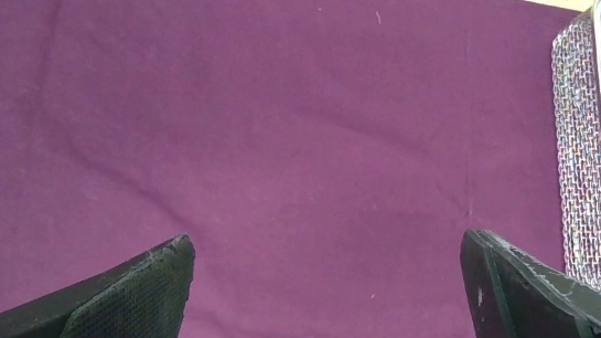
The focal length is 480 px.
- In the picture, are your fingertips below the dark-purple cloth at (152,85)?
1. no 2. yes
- 2. yes
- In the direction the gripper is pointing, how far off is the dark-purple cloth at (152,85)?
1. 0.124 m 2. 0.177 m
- 2. 0.177 m
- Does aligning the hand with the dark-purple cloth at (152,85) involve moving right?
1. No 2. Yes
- 1. No
